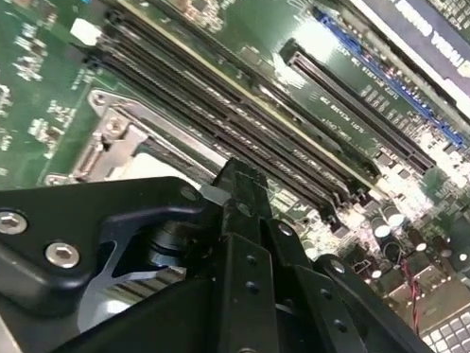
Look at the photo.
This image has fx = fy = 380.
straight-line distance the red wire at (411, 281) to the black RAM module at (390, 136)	3.6 inches
